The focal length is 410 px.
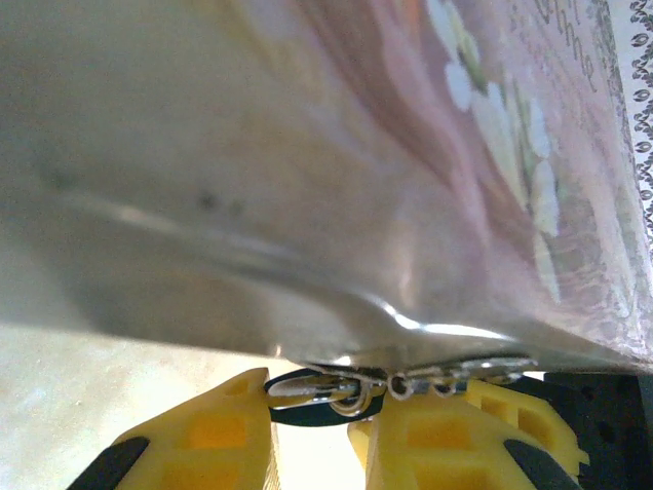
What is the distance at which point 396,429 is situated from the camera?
2.82 inches

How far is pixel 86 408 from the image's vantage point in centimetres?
11.6

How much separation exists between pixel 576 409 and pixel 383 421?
0.089m

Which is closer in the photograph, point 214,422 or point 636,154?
point 214,422

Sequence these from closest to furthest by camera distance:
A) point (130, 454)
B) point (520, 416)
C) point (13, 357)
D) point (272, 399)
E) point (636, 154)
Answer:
point (130, 454), point (272, 399), point (13, 357), point (520, 416), point (636, 154)

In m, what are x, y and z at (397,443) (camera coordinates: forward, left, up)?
(0.067, -0.012, -0.033)

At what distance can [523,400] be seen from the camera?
0.412 feet

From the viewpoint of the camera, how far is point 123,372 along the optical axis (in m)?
0.123

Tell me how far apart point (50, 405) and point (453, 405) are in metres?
0.108

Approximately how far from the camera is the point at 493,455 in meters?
0.060

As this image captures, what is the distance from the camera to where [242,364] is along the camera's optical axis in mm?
153

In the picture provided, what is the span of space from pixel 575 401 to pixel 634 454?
2.1 cm

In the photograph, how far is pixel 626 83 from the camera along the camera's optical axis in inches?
18.48

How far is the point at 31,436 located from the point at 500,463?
4.65 inches

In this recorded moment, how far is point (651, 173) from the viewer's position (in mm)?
487

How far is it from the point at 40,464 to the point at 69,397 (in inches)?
0.72

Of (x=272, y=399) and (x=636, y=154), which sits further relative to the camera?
(x=636, y=154)

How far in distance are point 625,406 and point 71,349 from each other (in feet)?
0.561

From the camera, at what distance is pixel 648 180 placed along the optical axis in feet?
1.612

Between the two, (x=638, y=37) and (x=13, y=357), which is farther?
(x=638, y=37)

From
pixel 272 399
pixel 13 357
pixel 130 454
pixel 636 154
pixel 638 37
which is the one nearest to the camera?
pixel 130 454

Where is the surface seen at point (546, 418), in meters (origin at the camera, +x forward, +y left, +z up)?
(0.122, -0.067, -0.053)

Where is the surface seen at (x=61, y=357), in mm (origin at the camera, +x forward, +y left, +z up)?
(112, 75, -32)
